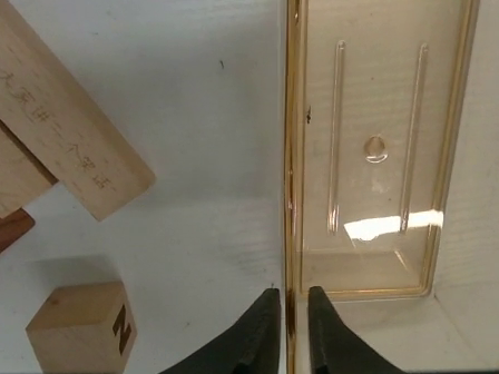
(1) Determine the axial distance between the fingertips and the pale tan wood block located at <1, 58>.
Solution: 0.054 meters
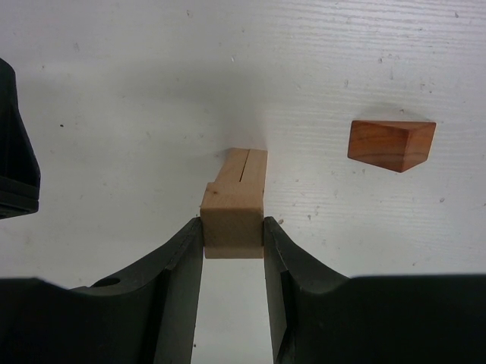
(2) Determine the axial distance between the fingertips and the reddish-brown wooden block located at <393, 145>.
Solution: 0.067 meters
